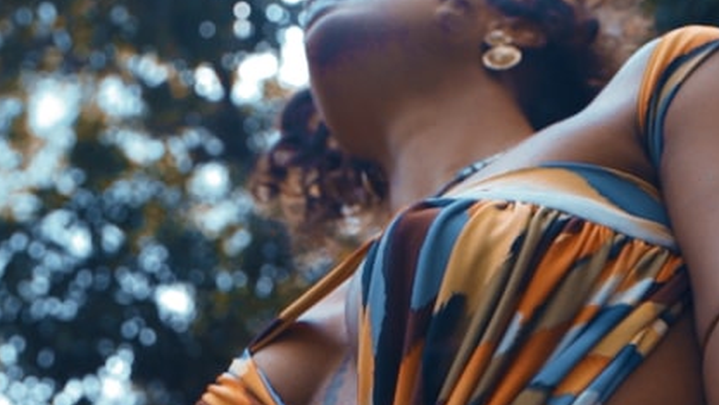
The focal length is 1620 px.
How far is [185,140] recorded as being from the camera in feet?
25.1

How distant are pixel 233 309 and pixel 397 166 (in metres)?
4.23

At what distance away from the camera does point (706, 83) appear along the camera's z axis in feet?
4.11

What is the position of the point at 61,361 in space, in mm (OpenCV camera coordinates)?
(-1132, 603, 6172)

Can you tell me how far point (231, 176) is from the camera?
7.26 meters

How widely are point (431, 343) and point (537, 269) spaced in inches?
3.8

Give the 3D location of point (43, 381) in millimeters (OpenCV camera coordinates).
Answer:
(-1222, 695, 6299)

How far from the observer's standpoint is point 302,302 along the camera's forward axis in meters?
1.54

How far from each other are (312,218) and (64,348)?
4.14 metres

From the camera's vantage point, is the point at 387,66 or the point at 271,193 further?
the point at 271,193

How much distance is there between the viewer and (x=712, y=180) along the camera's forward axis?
3.90 ft

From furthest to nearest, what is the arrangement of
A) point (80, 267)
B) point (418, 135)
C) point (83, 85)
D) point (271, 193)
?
point (83, 85) → point (80, 267) → point (271, 193) → point (418, 135)

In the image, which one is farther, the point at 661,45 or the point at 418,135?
the point at 418,135

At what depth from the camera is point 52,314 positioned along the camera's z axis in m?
6.26

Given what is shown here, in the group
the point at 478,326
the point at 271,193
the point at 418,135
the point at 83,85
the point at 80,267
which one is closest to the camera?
the point at 478,326

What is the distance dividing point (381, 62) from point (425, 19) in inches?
2.9

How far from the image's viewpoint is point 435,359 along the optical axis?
3.98ft

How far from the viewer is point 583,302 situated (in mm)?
1207

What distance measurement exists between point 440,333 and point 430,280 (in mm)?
48

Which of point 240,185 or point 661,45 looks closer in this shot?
point 661,45

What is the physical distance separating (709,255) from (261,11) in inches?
201

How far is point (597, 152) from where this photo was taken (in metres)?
1.35

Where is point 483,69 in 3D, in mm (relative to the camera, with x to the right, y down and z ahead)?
(139, -148, 1805)
